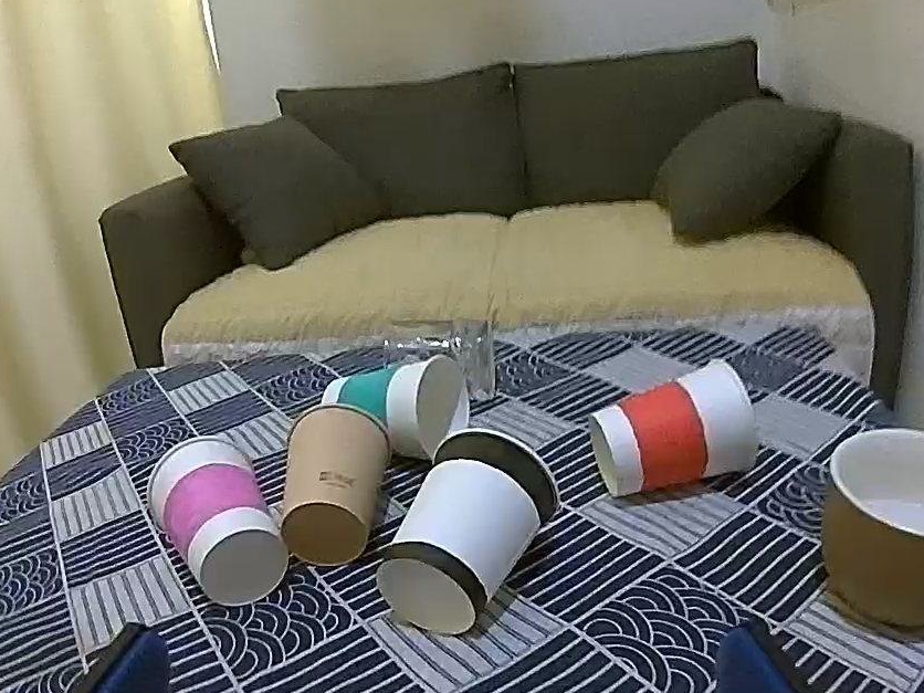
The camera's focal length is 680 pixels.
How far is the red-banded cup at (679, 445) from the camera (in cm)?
41.4
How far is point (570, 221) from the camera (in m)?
1.207
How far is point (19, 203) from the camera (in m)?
1.041
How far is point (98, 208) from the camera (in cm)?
126.7
